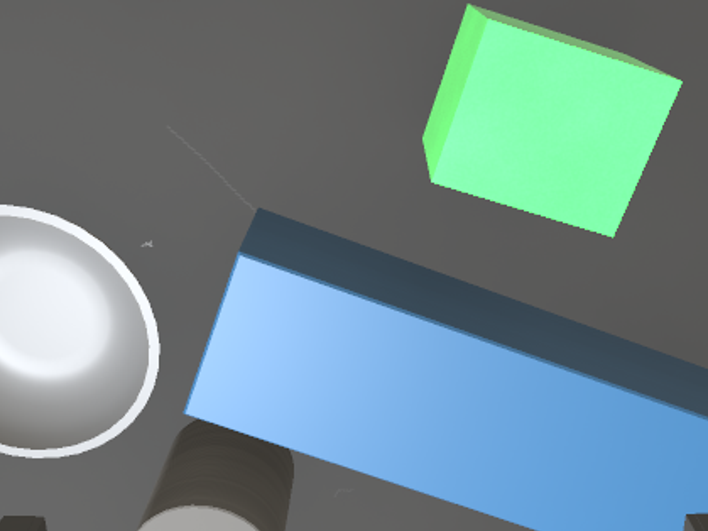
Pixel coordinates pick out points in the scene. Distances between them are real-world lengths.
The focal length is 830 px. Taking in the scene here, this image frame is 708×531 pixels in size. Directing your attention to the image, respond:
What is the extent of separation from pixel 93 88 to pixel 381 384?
115 mm

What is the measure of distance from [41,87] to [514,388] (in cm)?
15.4

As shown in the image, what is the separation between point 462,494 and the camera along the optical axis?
23.3cm

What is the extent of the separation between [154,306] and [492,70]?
130 mm

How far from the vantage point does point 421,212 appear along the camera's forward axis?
0.24m

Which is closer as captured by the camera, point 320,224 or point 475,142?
point 475,142

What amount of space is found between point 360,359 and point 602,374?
0.213 ft

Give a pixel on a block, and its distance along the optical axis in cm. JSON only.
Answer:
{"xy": [465, 394], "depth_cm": 22.2}

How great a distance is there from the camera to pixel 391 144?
23.6 cm

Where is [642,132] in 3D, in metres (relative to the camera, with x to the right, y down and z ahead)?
(0.065, -0.030, 0.187)

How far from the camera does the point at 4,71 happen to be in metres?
0.23

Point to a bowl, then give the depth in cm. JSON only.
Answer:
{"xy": [19, 330], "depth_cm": 25.7}

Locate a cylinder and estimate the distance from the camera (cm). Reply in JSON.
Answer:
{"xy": [217, 503], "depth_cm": 22.8}

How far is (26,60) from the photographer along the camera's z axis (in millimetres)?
231

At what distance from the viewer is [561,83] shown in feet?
0.60

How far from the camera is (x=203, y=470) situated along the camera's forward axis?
240mm

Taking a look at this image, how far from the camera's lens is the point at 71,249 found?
24.5 cm

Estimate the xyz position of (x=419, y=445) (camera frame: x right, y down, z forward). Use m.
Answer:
(0.018, 0.049, 0.228)
